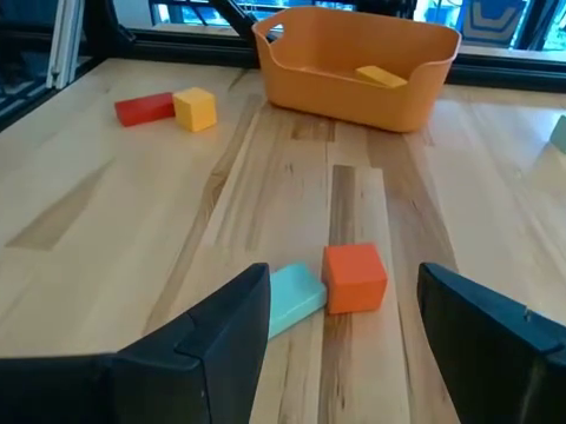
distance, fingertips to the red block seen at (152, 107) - 345mm
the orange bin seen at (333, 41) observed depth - 482mm
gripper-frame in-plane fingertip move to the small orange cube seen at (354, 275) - right by 12mm, down by 50mm
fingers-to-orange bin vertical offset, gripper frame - up by 90mm
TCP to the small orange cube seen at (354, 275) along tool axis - 89mm
